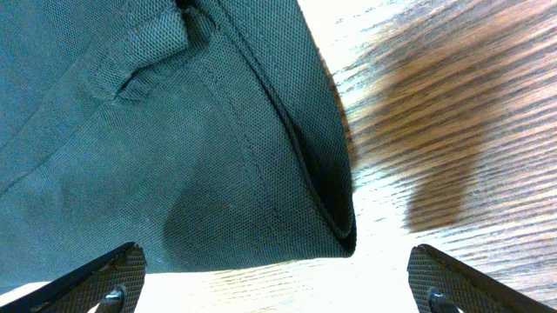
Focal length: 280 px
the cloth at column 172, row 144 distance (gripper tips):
6 cm
